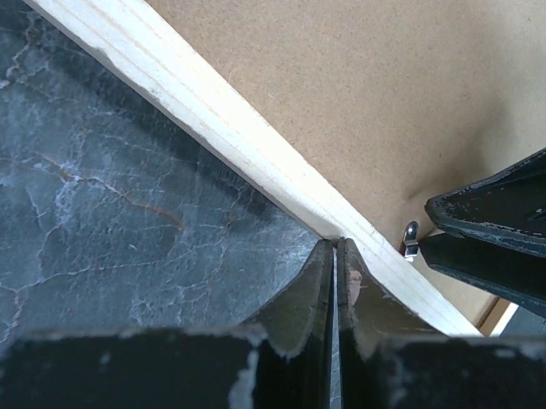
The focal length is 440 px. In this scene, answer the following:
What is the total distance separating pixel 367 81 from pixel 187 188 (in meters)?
0.067

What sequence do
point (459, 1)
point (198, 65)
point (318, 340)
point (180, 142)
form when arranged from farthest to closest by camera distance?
point (459, 1)
point (180, 142)
point (198, 65)
point (318, 340)

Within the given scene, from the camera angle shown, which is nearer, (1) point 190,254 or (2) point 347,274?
(2) point 347,274

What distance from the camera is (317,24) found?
0.124 meters

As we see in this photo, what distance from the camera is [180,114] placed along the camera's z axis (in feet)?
0.342

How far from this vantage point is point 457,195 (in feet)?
0.533

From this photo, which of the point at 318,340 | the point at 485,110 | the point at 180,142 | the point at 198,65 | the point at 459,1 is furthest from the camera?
the point at 485,110

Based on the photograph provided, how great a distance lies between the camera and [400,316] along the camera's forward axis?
0.262ft

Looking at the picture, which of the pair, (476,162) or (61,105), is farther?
(476,162)

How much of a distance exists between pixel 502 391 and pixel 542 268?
167 mm

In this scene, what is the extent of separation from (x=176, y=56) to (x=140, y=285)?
0.071 m

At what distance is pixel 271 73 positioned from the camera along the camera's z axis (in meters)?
0.123

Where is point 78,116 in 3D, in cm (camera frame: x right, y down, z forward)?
(-4.6, -2.2, 11.2)

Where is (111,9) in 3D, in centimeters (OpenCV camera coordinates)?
(-3.1, -3.8, 9.0)

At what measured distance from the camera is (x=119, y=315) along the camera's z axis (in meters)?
0.137

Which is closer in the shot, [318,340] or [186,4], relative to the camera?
[318,340]

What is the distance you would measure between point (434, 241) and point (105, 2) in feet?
0.488

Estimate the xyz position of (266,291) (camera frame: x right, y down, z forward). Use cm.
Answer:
(-0.2, 3.3, 16.5)

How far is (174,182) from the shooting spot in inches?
5.15

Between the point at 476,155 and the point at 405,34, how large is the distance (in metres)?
0.075

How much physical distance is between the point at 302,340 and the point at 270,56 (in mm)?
81

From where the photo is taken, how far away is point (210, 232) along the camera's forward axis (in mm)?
143

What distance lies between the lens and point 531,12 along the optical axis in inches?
6.76
